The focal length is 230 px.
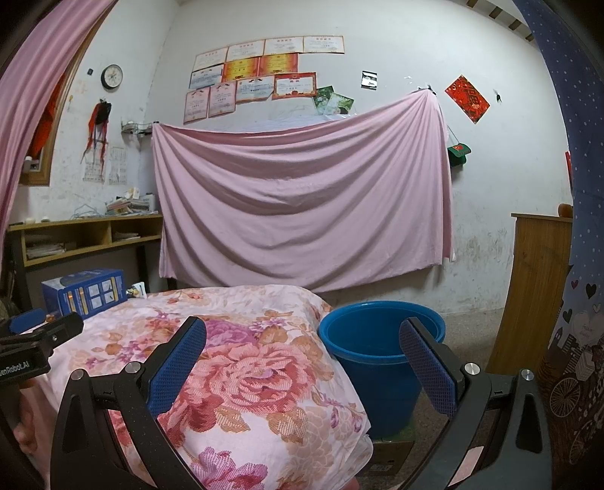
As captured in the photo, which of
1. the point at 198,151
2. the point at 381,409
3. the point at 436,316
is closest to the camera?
the point at 381,409

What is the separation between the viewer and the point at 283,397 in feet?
0.609

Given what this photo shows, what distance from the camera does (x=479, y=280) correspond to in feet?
4.053

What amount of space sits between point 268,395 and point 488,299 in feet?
5.795

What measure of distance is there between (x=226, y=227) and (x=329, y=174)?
2.114 feet

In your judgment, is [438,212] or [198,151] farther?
[198,151]

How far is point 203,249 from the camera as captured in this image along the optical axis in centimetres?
125.7

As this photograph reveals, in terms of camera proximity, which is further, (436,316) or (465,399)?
(436,316)

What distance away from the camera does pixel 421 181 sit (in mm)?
1140

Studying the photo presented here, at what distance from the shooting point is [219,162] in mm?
1241

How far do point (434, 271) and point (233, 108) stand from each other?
1.628 meters

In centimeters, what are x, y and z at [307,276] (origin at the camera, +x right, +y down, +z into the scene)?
(4.1, 13.9, 125.0)

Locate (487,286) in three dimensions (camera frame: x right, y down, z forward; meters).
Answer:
(1.332, 0.252, 1.232)

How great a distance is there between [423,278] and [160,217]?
1658 millimetres

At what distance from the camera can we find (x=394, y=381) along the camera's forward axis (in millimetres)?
319

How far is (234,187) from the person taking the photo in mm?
1246

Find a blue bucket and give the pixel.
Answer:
(378, 351)

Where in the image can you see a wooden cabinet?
[536,287]

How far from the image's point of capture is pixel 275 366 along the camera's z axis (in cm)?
23.7
